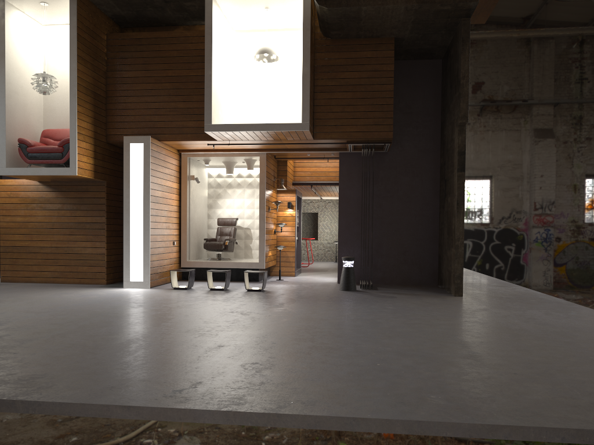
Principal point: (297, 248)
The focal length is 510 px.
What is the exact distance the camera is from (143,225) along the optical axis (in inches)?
410

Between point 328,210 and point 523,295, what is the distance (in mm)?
11967

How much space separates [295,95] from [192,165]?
307 cm

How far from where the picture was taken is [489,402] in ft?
11.6

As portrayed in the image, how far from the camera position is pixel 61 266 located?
36.6 feet

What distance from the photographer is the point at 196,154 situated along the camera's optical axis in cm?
1203

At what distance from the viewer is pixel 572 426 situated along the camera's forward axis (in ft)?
10.2

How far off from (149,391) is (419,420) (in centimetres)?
190

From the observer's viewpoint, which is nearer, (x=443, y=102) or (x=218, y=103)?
(x=218, y=103)

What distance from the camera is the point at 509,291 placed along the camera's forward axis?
1056 centimetres

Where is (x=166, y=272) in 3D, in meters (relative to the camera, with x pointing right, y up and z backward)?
(-2.87, -0.53, -11.34)

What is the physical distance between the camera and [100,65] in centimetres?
1068

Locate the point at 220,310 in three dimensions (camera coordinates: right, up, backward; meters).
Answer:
(-1.14, -0.92, -7.63)

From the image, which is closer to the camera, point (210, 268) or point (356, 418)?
point (356, 418)

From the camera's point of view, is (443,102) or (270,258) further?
(270,258)

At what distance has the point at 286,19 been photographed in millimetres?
10759

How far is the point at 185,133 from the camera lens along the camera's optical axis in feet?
35.3

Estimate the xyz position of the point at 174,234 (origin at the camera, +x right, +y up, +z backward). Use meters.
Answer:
(-2.82, 0.31, -11.88)

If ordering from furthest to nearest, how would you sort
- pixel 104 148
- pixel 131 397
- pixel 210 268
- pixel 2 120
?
pixel 210 268
pixel 104 148
pixel 2 120
pixel 131 397

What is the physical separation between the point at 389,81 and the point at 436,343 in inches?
254

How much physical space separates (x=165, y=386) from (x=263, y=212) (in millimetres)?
8248

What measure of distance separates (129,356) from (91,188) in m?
7.27

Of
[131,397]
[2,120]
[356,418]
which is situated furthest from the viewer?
[2,120]
